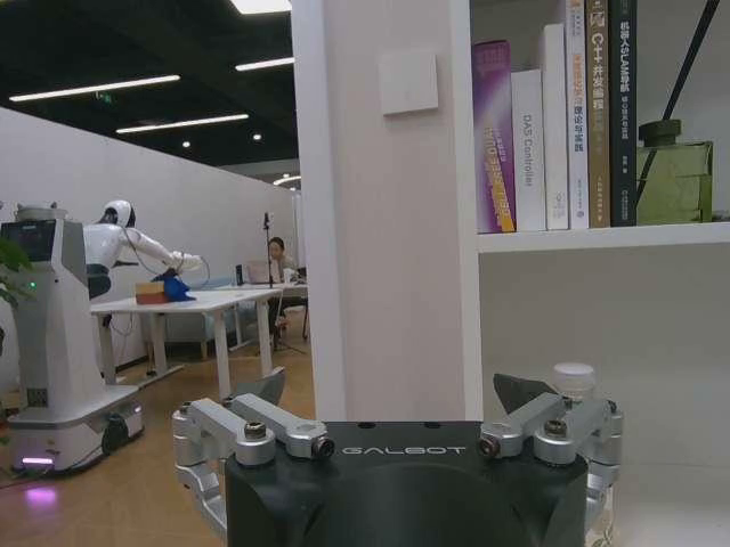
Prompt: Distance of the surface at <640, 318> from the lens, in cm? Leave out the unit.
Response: 63.4

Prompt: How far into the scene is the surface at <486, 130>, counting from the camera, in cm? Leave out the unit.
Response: 48.4

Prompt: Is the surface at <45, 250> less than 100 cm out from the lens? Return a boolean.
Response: false

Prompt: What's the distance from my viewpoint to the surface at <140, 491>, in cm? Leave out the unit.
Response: 202.9

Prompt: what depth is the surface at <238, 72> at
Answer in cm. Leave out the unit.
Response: 613.0

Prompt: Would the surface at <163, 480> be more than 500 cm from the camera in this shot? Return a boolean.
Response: false

